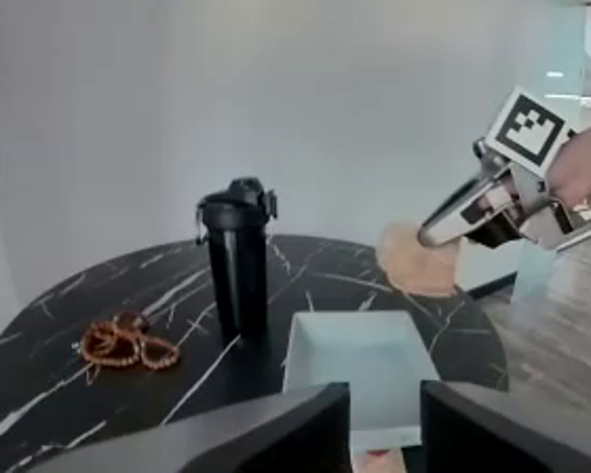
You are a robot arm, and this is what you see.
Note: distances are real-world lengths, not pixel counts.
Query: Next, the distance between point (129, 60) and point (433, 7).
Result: 1206 mm
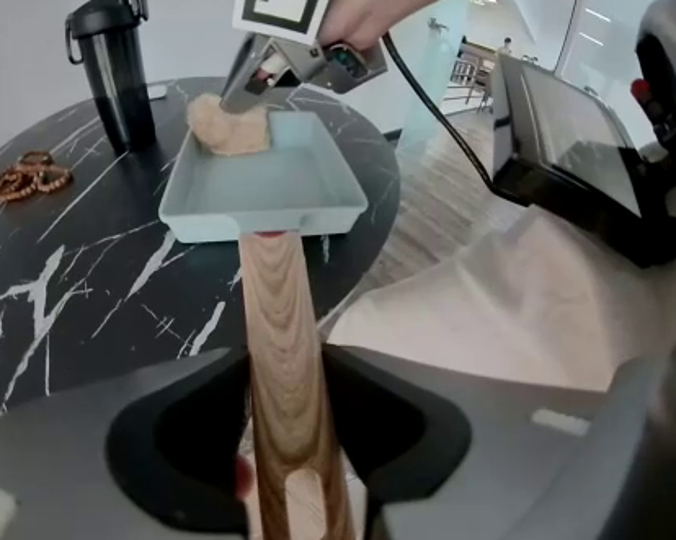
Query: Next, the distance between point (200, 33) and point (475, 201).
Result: 1933 mm
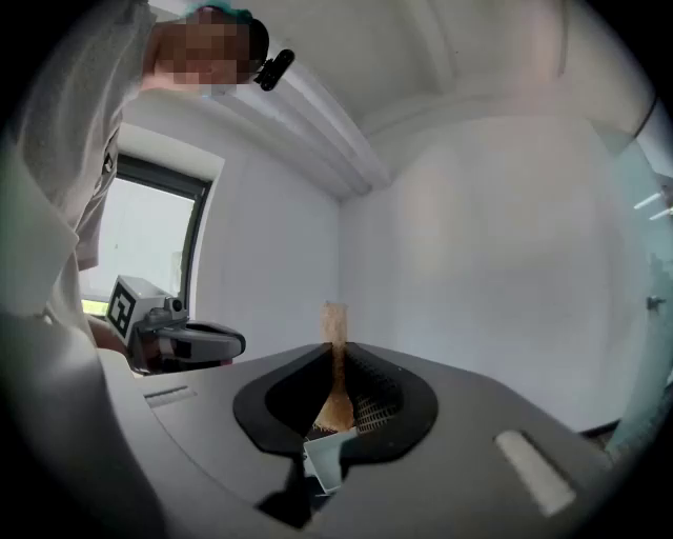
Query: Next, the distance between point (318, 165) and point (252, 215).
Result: 637 mm
